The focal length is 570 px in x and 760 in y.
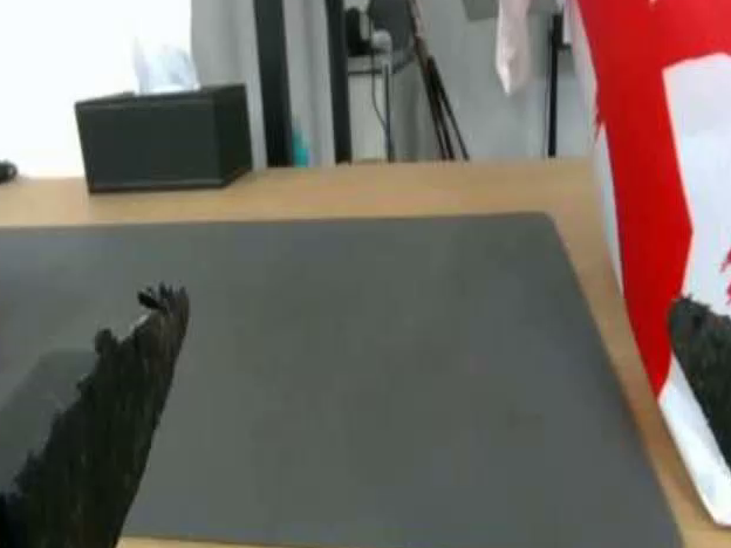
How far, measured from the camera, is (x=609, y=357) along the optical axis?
1.102ft

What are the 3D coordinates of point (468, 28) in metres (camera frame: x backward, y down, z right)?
(-2.922, -0.933, 0.524)

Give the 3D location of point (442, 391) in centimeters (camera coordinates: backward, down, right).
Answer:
(-32.5, 5.1, 4.4)

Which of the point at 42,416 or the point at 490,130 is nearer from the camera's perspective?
the point at 42,416

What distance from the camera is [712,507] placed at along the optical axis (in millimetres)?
221

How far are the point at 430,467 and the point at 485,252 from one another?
254mm

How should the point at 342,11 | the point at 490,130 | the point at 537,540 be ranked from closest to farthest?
the point at 537,540, the point at 342,11, the point at 490,130

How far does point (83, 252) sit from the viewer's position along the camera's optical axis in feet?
1.904

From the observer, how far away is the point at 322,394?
1.097ft

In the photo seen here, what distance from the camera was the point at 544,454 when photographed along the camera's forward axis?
10.70 inches

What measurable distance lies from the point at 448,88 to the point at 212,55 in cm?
221.0

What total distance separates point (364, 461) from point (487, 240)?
282 millimetres

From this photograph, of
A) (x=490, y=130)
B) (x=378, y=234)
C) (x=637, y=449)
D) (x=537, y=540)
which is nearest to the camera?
(x=537, y=540)

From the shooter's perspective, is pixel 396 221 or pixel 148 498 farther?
pixel 396 221

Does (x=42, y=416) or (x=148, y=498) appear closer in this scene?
(x=42, y=416)

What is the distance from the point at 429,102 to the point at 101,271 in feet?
8.477

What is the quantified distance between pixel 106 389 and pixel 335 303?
0.343m

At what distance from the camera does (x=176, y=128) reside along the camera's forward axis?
0.765 meters

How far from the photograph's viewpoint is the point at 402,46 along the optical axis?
261.1 centimetres

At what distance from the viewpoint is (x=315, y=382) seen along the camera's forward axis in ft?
1.132

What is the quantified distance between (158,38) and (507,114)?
96.25 inches

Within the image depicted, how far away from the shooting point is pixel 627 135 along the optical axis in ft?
0.800

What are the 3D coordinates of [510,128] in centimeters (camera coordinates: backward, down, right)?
(-299.6, -57.2, 76.2)
